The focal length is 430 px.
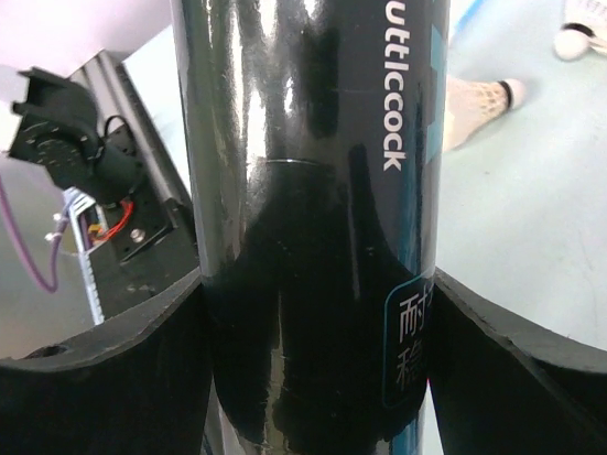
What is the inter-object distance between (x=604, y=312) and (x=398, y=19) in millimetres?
284

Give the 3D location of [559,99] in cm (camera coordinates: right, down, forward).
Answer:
(22.0, -11.0, 35.7)

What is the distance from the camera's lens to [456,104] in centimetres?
34.3

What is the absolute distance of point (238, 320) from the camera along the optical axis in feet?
0.336

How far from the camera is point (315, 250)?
0.305 ft

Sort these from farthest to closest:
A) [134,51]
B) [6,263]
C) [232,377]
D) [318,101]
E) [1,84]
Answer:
1. [134,51]
2. [6,263]
3. [1,84]
4. [232,377]
5. [318,101]

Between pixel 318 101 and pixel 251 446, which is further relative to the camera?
pixel 251 446

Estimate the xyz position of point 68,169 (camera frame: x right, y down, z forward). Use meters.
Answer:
(-0.230, -0.057, 0.429)

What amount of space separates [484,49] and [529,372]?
423mm

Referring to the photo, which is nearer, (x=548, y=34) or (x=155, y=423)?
(x=155, y=423)

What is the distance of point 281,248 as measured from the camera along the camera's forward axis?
0.309 feet

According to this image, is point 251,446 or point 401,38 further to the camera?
point 251,446

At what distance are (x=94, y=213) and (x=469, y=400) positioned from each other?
534mm

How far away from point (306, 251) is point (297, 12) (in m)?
0.048

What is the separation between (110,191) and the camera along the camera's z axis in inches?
18.92

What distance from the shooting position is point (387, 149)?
92mm

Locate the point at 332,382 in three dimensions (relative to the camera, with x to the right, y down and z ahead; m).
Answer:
(0.007, 0.035, 0.098)

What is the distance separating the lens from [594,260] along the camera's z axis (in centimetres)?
29.4

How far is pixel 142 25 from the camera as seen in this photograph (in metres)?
0.700

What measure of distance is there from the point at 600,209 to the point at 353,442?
299 mm

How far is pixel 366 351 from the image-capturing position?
0.323ft

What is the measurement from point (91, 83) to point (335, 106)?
2.326ft

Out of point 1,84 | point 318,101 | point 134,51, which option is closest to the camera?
point 318,101
